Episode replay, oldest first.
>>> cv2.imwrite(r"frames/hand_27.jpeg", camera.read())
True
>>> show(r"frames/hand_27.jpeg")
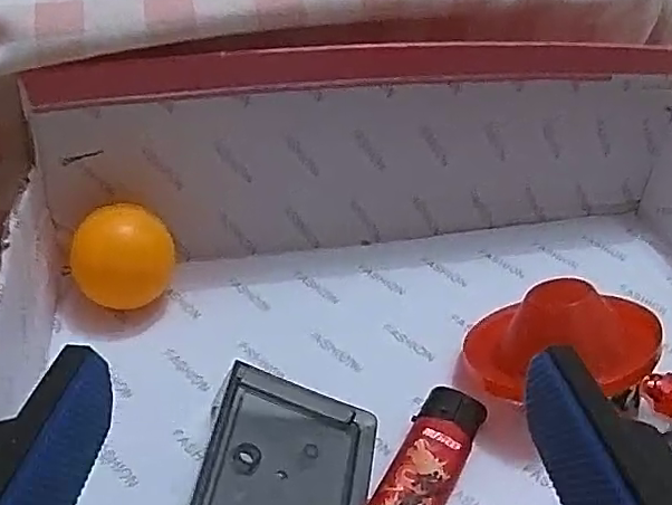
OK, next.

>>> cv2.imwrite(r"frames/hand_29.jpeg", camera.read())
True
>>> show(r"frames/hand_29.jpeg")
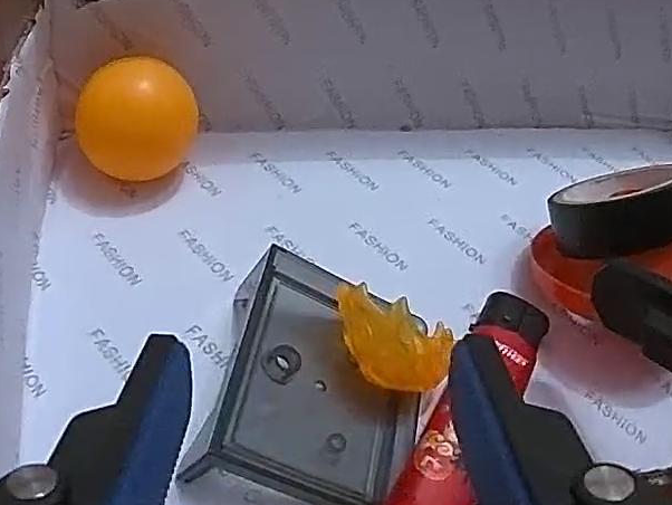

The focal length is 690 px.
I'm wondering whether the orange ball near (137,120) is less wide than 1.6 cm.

No

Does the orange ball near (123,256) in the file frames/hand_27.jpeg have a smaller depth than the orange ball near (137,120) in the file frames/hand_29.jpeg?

No

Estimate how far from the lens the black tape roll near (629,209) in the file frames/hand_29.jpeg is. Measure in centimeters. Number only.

17.3

